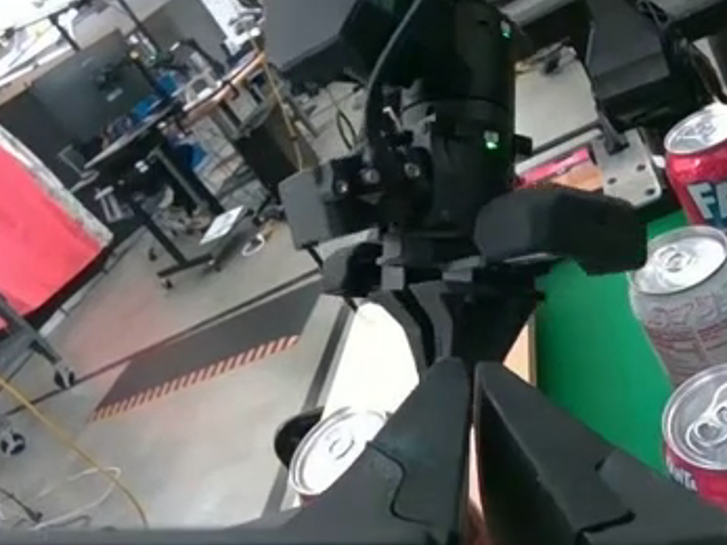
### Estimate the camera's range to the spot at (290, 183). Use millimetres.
I'd estimate 305 mm.

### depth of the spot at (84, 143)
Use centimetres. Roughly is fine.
Approximately 395 cm.

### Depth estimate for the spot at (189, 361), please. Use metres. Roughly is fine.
Maybe 3.49 m.

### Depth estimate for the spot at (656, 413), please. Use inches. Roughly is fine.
Maybe 17 in.

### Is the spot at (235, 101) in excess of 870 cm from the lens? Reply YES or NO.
NO.

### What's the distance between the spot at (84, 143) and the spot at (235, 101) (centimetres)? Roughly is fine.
~123 cm

